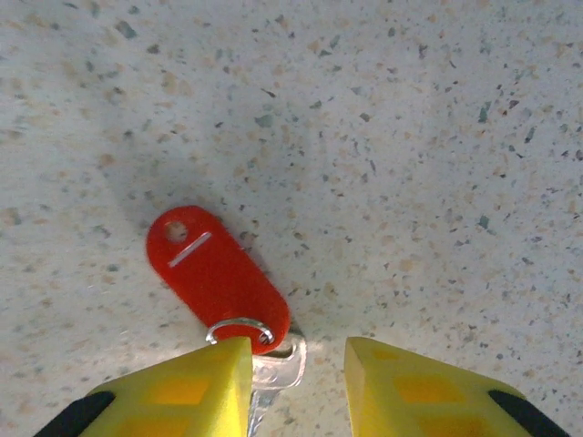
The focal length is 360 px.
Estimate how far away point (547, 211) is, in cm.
10.9
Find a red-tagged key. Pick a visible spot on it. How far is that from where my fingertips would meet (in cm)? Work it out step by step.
Where the fingertips would meet: at (298, 354), depth ≈ 9.3 cm
Red-tagged key: at (193, 252), depth ≈ 9.7 cm
Ahead = object depth - fingertip depth = 9.7 - 9.3 = 0.4 cm
Right of the fingertips ≈ -2.8 cm
Down from the fingertips ≈ -2.6 cm
Distance = √(ahead² + right² + down²) = √(0.4² + (-2.8)² + (-2.6)²) = 3.8 cm
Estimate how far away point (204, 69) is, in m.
0.09
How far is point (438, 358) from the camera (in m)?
0.12
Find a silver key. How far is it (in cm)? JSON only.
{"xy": [278, 370], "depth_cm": 10.9}
